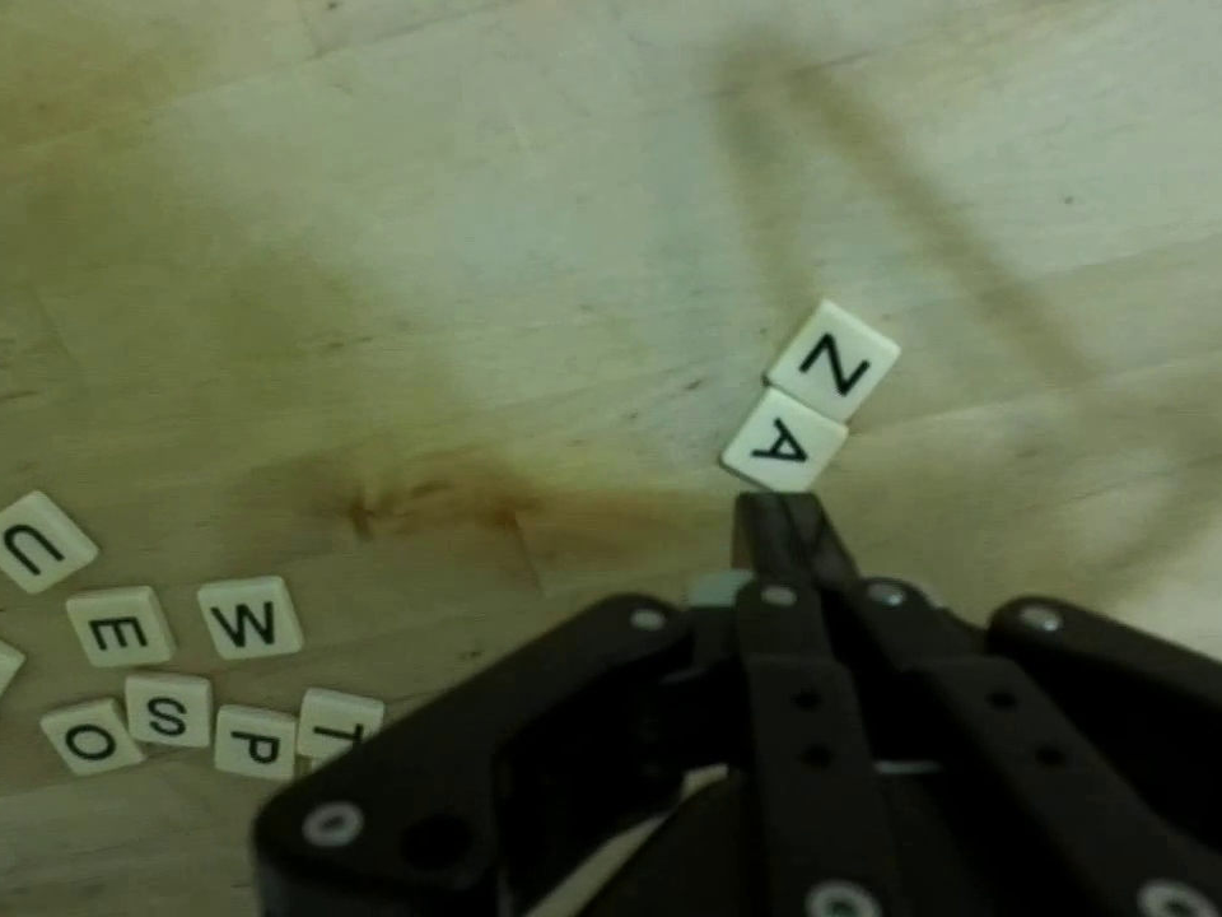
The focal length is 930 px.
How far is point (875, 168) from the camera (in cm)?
16.6
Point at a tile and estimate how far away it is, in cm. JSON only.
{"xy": [836, 358], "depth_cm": 18.0}
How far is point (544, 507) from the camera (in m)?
0.198
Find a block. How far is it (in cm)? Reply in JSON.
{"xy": [33, 543], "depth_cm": 19.7}
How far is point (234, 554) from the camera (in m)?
0.203
